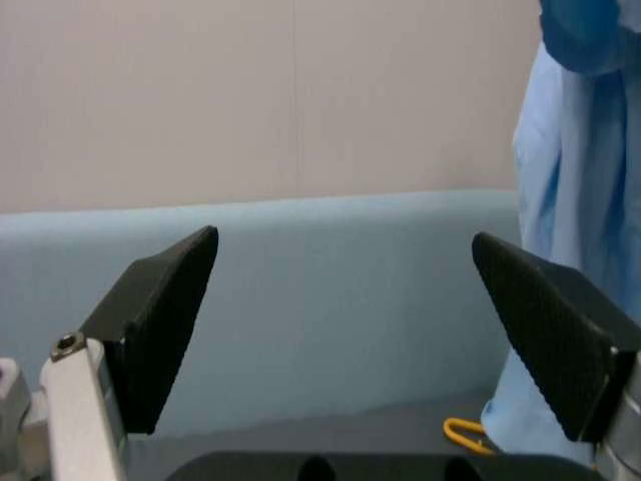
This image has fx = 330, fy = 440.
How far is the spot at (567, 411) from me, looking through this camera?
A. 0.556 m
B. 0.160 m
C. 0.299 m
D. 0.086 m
D
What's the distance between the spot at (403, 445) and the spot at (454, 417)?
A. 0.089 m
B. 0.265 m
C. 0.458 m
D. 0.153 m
D
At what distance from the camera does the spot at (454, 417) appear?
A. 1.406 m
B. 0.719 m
B
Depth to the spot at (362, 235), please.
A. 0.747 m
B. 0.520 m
A
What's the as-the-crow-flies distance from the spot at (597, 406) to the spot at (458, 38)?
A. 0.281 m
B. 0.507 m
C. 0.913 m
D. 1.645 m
C
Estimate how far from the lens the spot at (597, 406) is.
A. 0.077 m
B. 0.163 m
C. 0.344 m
A
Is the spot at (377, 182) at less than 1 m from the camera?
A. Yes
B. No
A
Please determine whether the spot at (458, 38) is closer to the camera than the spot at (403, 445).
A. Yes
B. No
B
